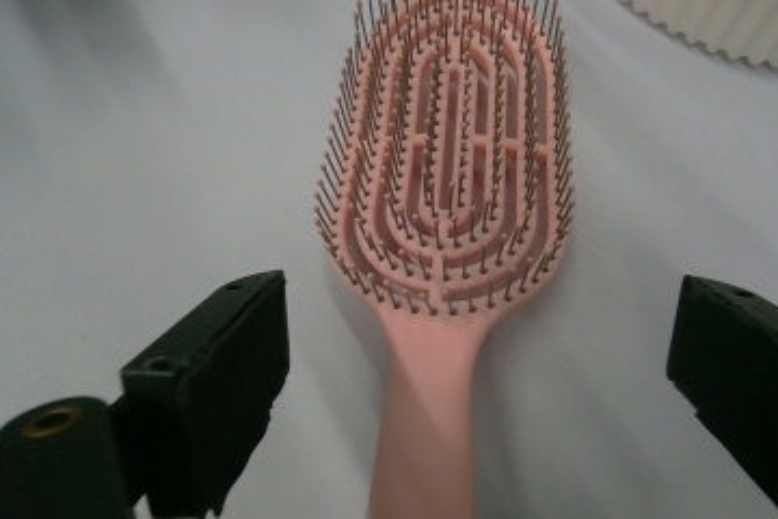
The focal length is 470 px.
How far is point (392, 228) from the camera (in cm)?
13.3
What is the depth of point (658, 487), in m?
0.118
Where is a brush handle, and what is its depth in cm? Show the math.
Pixel: (424, 457)
Opposite edges: (386, 417), (472, 424)
Span in pixels = sqrt((472 - 386)^2 + (424 - 417)^2) = 86 px
True span: about 2.0 cm
Depth = focal length * true span / span in pixels = 470 * 2.0 / 86 = 10.9 cm
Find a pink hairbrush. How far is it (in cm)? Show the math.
Pixel: (444, 210)
Opposite edges: (336, 259), (558, 259)
Span in pixels = 558 - 336 = 222 px
True span: about 6.1 cm
Depth = focal length * true span / span in pixels = 470 * 6.1 / 222 = 12.9 cm
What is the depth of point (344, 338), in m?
0.137
